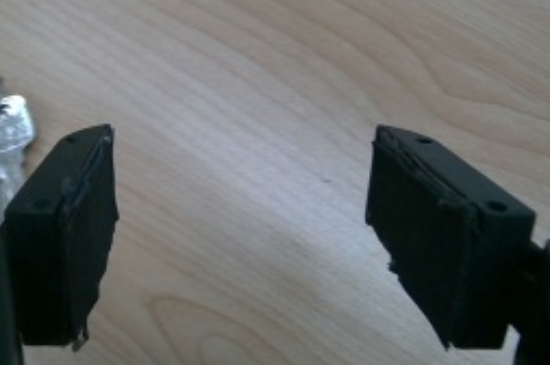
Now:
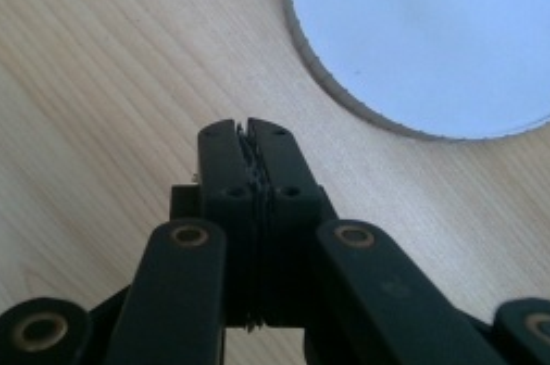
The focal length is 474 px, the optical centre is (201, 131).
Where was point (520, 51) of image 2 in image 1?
out of view
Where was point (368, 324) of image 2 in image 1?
on the gripper
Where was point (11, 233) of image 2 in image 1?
out of view
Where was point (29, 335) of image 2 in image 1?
on the gripper
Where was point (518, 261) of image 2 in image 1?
out of view
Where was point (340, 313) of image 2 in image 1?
on the gripper
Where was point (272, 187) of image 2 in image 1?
on the gripper
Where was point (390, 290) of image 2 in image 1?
on the gripper
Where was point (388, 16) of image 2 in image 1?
out of view
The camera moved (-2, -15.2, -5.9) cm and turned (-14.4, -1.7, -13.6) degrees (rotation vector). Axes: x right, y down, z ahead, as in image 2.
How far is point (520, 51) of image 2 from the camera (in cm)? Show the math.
Match in image 1: out of view, so can't triangulate
Estimated depth ~ 22.7 cm
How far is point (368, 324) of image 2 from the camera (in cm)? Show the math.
Match in image 1: it moves with the camera, so can't triangulate
Estimated depth ~ 5.4 cm
